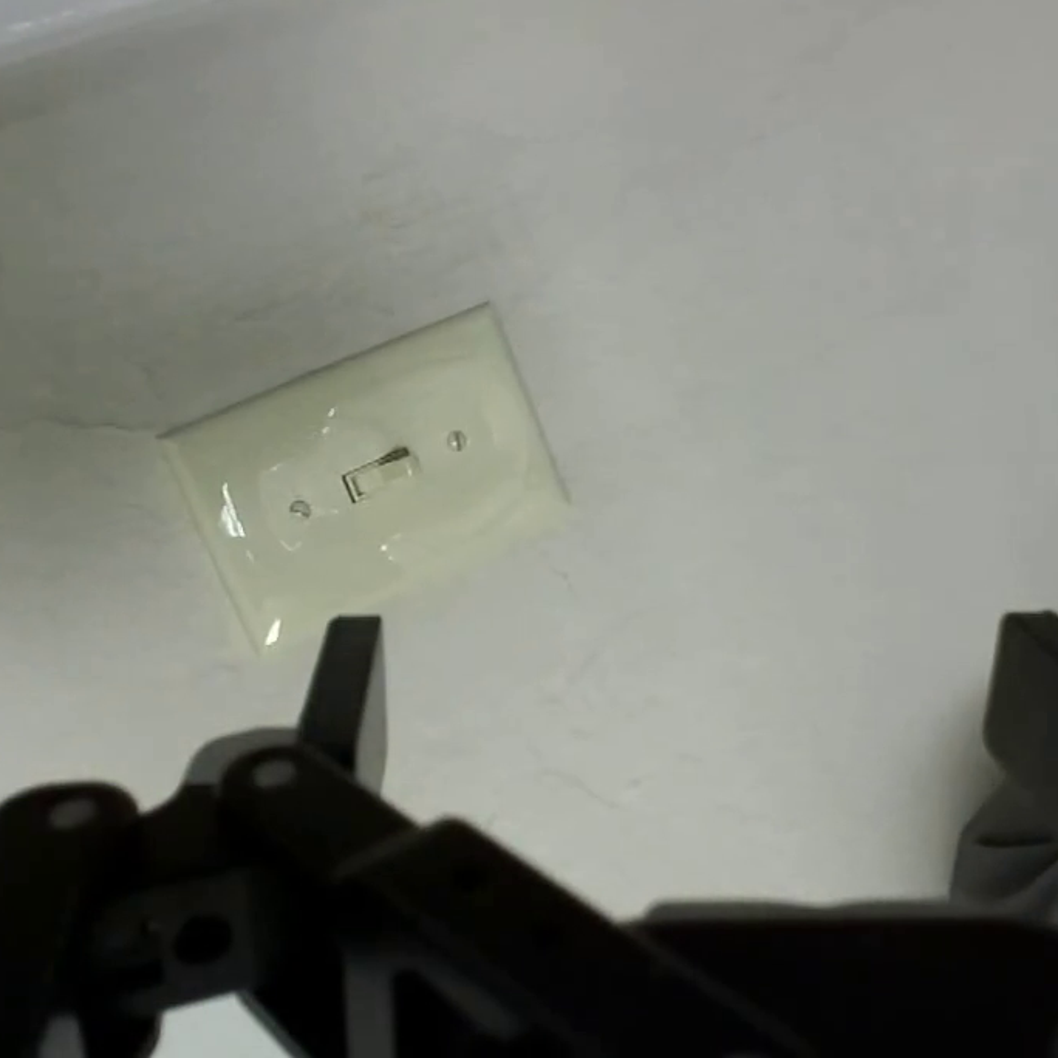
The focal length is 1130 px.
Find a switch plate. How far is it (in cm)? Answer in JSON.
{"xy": [477, 478], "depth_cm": 40.1}
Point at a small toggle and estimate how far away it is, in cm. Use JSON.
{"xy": [379, 475], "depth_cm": 38.9}
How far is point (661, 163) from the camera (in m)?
0.425
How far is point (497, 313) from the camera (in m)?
0.405
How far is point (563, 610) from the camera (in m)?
0.416
